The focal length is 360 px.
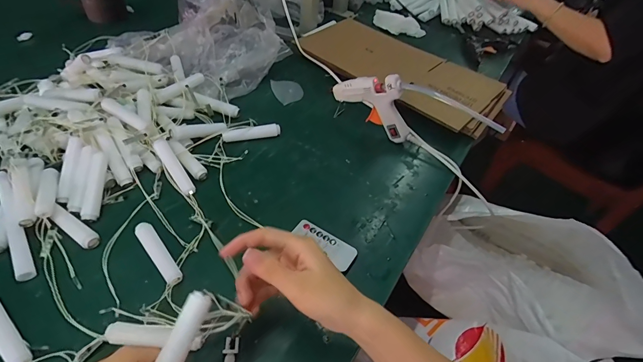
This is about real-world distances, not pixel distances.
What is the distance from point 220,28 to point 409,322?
67.7 cm

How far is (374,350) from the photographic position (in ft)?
1.023

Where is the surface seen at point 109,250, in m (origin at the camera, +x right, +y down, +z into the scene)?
(-0.247, 0.081, 0.413)

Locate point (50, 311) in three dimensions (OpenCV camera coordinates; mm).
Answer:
(-277, 133, 363)

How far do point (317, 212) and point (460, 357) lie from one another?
0.389m

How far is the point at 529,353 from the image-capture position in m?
0.533

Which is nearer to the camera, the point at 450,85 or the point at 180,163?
the point at 180,163

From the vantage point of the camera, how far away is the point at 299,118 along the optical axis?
0.633m

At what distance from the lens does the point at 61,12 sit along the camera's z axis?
794 mm

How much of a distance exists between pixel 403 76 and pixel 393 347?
58.2 centimetres

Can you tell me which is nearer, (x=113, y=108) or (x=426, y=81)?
(x=113, y=108)

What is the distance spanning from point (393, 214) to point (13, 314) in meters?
0.438

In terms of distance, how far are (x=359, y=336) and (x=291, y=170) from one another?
281mm

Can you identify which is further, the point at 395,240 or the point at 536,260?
the point at 536,260

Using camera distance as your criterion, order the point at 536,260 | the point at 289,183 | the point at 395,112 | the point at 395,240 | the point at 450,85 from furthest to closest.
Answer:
1. the point at 536,260
2. the point at 450,85
3. the point at 395,112
4. the point at 289,183
5. the point at 395,240

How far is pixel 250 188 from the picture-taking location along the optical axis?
500 millimetres

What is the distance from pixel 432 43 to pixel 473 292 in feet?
2.207

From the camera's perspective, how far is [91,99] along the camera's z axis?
0.537 metres

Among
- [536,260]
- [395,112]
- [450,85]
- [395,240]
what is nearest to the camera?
[395,240]

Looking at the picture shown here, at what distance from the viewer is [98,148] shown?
1.570ft

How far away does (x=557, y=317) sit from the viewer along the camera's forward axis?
27.19 inches

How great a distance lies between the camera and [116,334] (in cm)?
34.6

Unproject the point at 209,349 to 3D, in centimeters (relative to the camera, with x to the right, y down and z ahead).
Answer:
(-11.0, 16.5, 34.9)
